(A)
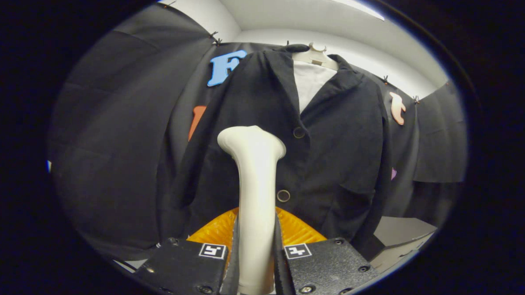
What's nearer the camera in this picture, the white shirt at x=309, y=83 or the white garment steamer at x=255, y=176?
The white garment steamer.
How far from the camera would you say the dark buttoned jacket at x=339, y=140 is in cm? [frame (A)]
About 22.9 cm.
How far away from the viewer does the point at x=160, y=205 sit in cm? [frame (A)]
About 66.0 cm.
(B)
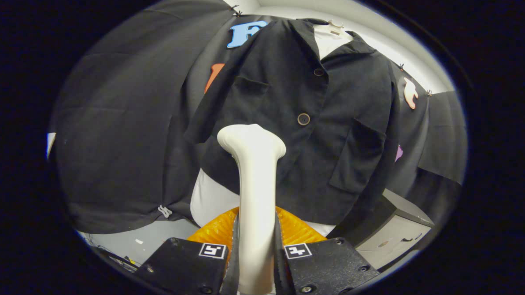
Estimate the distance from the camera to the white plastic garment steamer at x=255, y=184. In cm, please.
About 12.0 cm.
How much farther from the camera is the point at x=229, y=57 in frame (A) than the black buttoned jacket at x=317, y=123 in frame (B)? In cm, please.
55.1 cm.
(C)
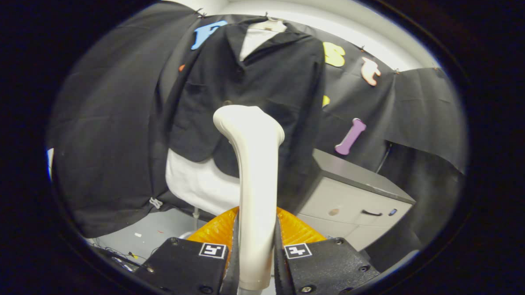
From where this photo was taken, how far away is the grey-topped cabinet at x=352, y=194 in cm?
About 32.3 cm.
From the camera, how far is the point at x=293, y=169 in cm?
About 41.3 cm.
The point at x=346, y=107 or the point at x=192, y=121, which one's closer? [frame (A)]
The point at x=346, y=107.
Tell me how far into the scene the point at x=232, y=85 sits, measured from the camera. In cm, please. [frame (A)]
About 29.8 cm.
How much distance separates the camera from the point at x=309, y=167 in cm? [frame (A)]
About 22.4 cm.
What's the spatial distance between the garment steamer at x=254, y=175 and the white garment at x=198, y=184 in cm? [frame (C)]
About 32.2 cm.
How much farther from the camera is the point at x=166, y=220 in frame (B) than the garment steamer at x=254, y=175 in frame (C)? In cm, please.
74.8 cm.
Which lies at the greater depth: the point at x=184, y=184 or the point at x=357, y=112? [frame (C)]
The point at x=357, y=112.
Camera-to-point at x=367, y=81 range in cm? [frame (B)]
About 21.5 cm.
